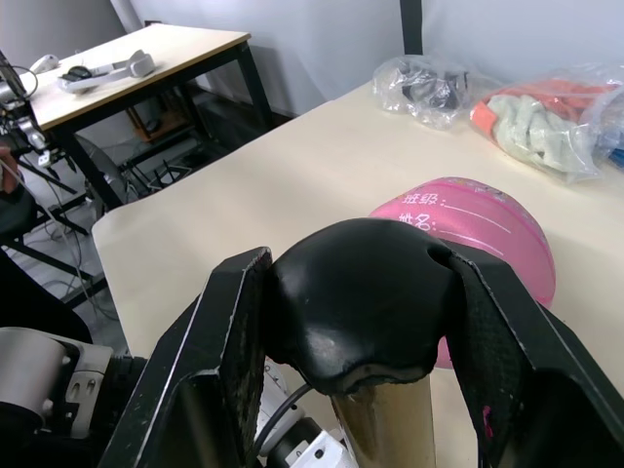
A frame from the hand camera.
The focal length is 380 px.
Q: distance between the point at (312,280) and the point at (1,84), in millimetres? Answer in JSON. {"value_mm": 1742}
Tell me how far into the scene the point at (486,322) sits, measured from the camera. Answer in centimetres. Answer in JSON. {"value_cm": 7.0}
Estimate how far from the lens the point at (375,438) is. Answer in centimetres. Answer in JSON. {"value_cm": 10.0}
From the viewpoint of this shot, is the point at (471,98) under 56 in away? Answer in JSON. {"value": true}
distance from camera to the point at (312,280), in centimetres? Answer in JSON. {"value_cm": 7.9}
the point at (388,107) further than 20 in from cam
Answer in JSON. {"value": true}
